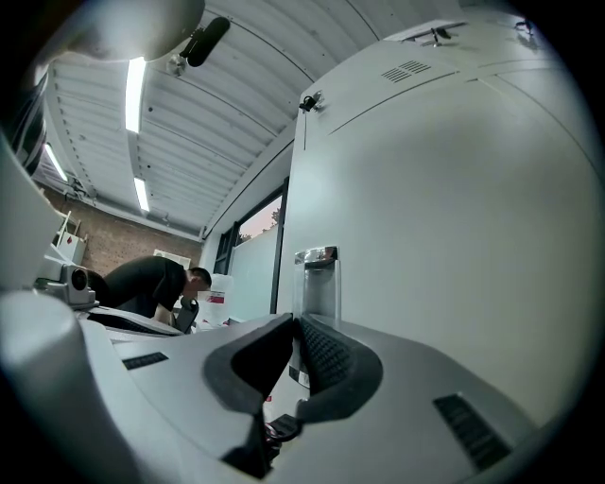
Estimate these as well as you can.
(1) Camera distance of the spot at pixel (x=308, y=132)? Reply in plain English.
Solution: The camera sees the spot at pixel (x=308, y=132) at a depth of 22.2cm.
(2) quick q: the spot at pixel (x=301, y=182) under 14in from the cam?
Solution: Yes.
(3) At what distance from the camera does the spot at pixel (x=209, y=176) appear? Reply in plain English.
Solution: Relative to the camera, the spot at pixel (x=209, y=176) sits at a depth of 198.9cm.
